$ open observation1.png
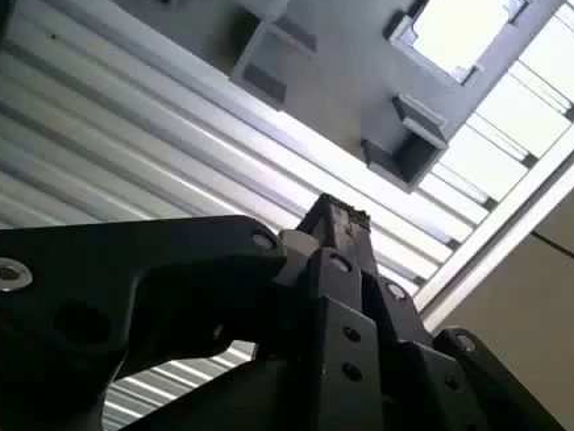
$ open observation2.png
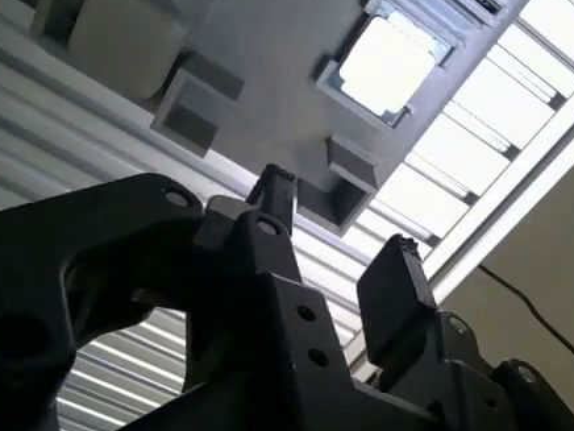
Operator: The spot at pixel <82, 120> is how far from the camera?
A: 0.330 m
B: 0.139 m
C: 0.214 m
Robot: A: 0.330 m
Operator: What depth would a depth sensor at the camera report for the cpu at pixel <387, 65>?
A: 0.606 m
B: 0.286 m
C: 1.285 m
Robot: B: 0.286 m
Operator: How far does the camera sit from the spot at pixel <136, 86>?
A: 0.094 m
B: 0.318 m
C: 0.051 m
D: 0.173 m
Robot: D: 0.173 m
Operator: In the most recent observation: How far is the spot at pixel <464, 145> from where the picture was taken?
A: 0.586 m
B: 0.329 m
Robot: B: 0.329 m
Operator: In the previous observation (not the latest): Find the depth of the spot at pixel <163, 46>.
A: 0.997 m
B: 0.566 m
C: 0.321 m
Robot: C: 0.321 m
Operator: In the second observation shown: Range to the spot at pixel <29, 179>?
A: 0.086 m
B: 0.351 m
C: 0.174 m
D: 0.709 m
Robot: B: 0.351 m
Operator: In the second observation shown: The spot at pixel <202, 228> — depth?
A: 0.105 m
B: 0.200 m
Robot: A: 0.105 m
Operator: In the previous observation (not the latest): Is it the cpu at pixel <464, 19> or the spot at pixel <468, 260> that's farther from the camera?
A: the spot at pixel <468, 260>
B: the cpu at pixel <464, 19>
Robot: A: the spot at pixel <468, 260>
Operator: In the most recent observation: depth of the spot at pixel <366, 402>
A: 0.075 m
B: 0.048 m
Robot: A: 0.075 m
